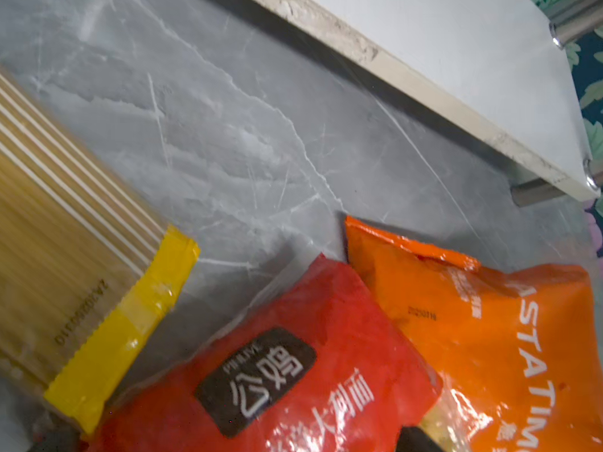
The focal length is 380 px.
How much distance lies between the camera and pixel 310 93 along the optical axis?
0.295m

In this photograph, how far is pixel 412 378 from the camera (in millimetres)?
177

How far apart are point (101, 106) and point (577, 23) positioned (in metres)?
0.519

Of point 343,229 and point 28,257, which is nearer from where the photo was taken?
point 28,257

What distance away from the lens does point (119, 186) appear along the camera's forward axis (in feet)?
0.527

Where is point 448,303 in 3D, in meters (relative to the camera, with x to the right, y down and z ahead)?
(0.085, 0.044, 0.245)

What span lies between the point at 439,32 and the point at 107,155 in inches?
9.82

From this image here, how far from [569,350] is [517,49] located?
10.47 inches

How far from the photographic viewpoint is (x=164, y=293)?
15.6 centimetres

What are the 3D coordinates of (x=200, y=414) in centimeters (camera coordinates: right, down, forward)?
(-3.6, 6.2, 12.8)

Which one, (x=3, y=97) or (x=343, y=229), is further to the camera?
(x=343, y=229)

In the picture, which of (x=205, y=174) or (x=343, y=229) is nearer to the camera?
(x=205, y=174)

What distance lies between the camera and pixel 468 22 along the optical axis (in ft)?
1.113

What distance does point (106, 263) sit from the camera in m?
0.143

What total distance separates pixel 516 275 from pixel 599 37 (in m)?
0.606

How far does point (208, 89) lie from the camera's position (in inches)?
9.13

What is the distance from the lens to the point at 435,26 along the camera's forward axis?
296 mm

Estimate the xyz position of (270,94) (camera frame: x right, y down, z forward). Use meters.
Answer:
(-0.024, -0.086, 0.266)

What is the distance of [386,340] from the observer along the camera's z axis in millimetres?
179

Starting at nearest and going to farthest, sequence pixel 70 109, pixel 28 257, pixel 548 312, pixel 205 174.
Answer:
pixel 28 257 < pixel 70 109 < pixel 205 174 < pixel 548 312

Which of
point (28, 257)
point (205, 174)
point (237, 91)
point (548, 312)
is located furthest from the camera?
point (548, 312)

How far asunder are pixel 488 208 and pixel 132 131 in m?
0.375
